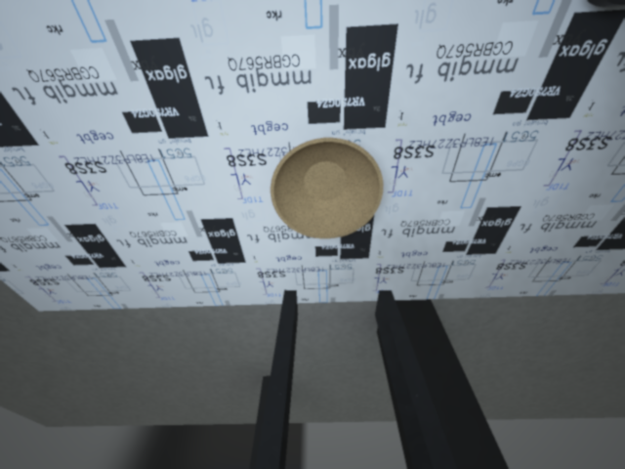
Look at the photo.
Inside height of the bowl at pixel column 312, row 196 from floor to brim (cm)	3.6
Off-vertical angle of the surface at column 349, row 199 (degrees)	51
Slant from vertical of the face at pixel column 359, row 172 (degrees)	48
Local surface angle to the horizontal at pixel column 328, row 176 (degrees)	0
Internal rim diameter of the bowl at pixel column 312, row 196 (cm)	13.1
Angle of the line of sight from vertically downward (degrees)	38
